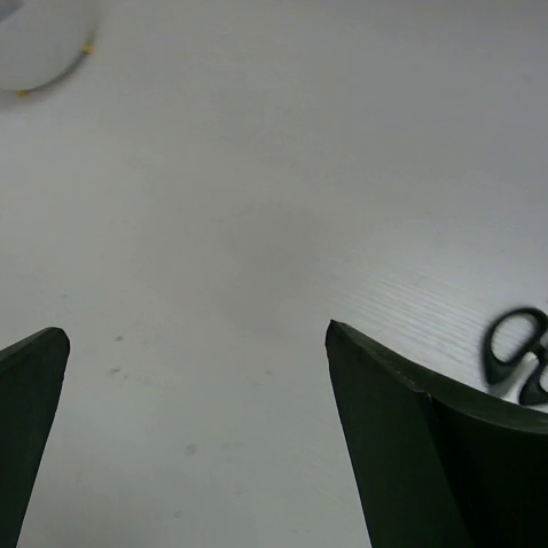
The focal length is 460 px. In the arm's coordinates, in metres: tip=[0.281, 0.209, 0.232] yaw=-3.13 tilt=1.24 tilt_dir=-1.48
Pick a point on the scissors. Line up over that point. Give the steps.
Scissors: at (499, 370)
Going straight down, the gripper lands at: (272, 397)
Gap right in the picture: about 0.157 m
Gap up in the picture: about 0.012 m
Picture right, in the arm's axes = (cos(yaw), sin(yaw)) = (cos(-3.13), sin(-3.13)) = (-1.000, -0.012)
Picture up, in the arm's axes = (-sin(yaw), cos(yaw)) = (0.012, -1.000)
Move = gap right * picture right + gap up * picture up = 0.157 * (-1.000, -0.012) + 0.012 * (0.012, -1.000) = (-0.157, -0.014) m
Goal = tip + move = (0.281, 0.209) + (-0.157, -0.014) = (0.124, 0.195) m
Length of the move = sqrt((-0.157)^2 + (-0.014)^2) = 0.158 m
Lined up already (within 0.02 m)? 0.158 >= 0.02, so no
